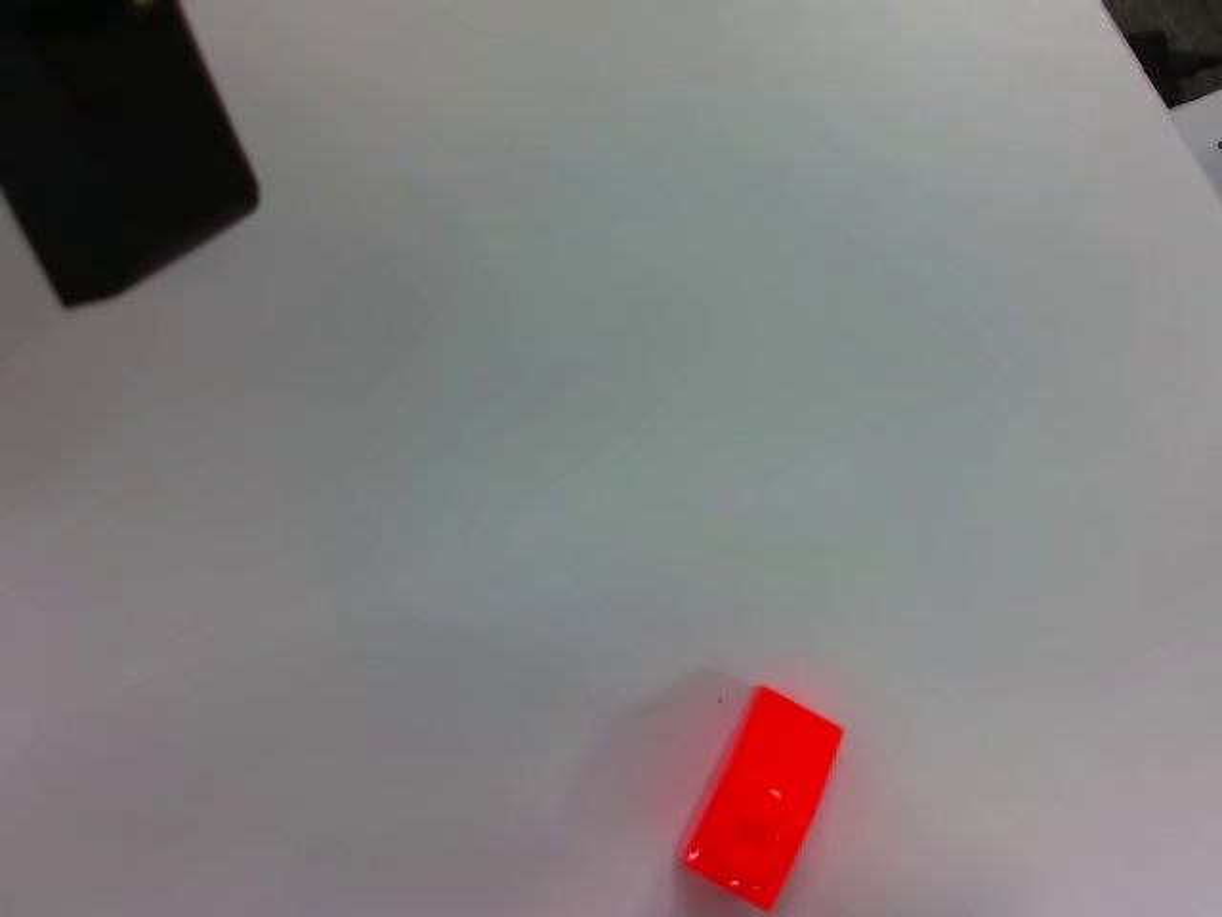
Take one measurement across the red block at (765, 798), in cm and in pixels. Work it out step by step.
Physical size ≈ 1.6 cm
Edge pixels: (715, 775), (812, 820)
Apparent size = √((812 − 715)² + (820 − 775)²) = 107 px
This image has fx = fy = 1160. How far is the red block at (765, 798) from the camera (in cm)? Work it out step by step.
Depth = focal length × physical size ÷ apparent size = 1160 × 1.6 ÷ 107 = 17.3 cm
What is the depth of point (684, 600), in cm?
20.3
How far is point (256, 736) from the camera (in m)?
0.200
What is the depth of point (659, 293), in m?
0.215
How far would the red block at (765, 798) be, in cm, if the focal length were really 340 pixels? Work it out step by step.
Depth = focal length × physical size ÷ apparent size = 340 × 1.6 ÷ 107 = 5.1 cm
